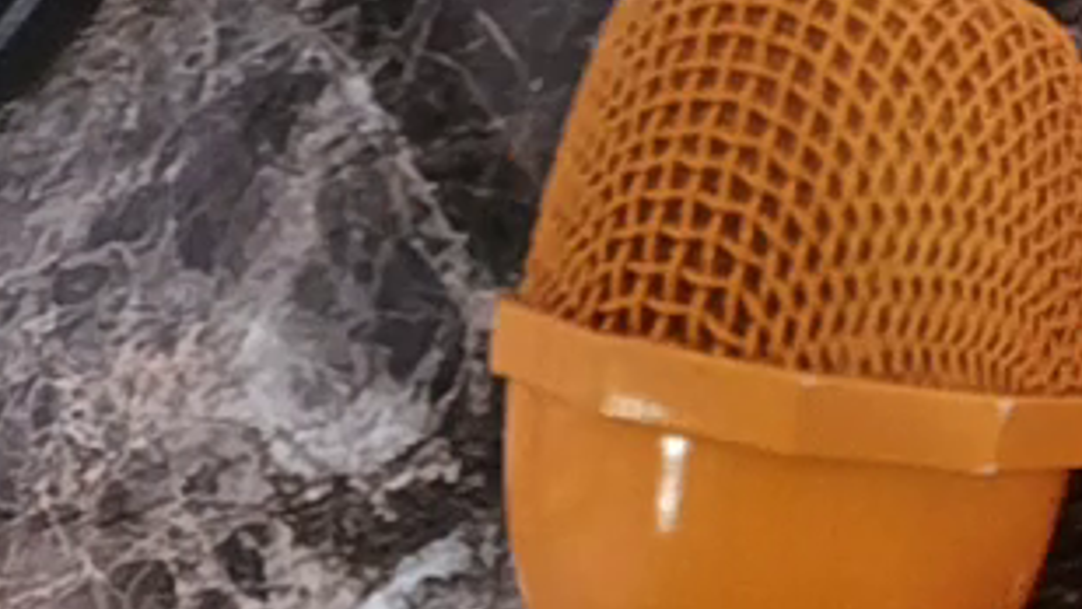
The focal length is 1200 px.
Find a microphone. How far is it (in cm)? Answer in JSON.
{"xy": [796, 337], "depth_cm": 7.5}
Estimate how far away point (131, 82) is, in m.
0.164
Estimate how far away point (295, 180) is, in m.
0.150
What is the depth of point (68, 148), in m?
0.167
